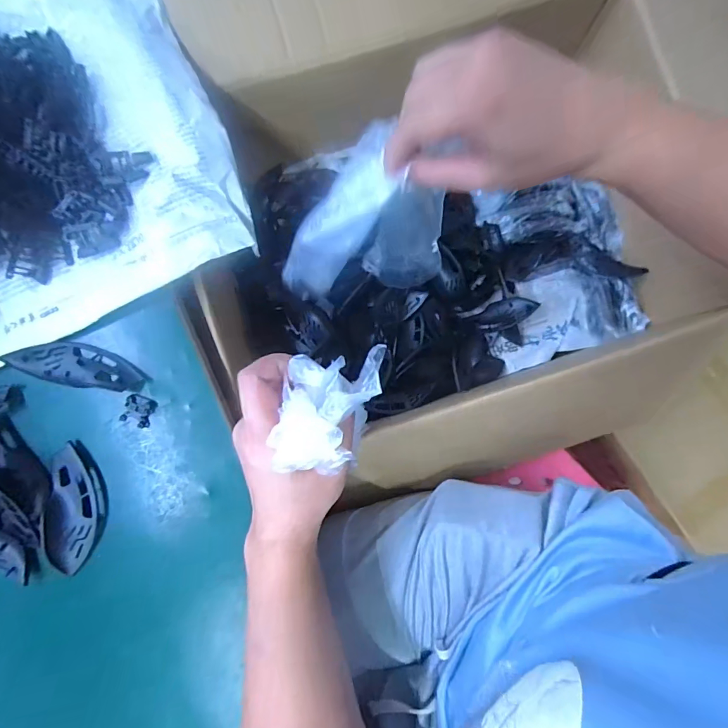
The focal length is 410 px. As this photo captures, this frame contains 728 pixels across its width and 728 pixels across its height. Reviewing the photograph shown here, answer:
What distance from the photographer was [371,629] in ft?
1.280

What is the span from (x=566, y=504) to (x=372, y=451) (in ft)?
0.674

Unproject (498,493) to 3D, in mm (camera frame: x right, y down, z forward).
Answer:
(140, 135, 425)

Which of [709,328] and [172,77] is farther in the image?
[709,328]

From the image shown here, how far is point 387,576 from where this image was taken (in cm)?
39.0

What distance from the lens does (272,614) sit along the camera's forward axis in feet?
0.945

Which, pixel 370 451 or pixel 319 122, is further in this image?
pixel 319 122

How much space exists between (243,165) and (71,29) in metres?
0.177

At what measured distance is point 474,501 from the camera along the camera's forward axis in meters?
0.416

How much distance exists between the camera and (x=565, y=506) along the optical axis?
408 millimetres

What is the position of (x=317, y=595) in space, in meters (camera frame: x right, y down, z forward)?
(-0.034, 0.170, 0.299)

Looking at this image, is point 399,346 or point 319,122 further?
point 319,122

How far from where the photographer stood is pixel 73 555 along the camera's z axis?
0.325 m

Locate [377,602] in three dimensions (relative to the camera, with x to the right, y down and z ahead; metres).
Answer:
(0.012, 0.227, 0.390)

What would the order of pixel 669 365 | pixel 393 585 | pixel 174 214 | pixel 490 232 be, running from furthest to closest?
pixel 490 232, pixel 669 365, pixel 393 585, pixel 174 214

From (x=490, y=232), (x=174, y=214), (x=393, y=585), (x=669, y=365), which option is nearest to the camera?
(x=174, y=214)

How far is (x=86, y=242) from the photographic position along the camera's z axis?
0.349 m

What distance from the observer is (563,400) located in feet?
1.501

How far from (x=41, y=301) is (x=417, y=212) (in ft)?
1.082

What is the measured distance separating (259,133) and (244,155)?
0.038 metres

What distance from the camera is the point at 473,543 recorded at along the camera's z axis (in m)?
0.386

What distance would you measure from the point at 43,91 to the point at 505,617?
1.954ft

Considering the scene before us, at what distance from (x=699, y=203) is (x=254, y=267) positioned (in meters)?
0.438
